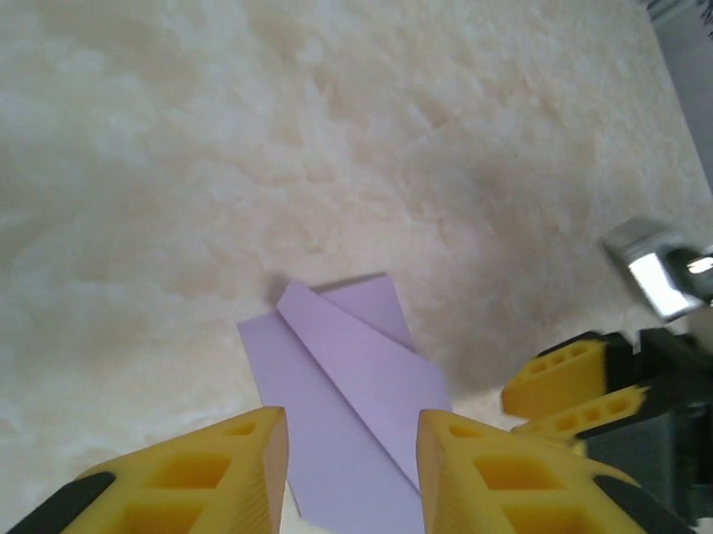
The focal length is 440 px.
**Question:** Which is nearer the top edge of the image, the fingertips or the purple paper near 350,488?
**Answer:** The fingertips.

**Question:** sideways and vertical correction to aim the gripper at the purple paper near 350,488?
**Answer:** Left by 0.1cm, down by 12.6cm.

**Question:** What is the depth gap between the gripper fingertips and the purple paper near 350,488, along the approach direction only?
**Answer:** 8.2cm.

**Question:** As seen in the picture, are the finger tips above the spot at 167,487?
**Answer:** Yes.

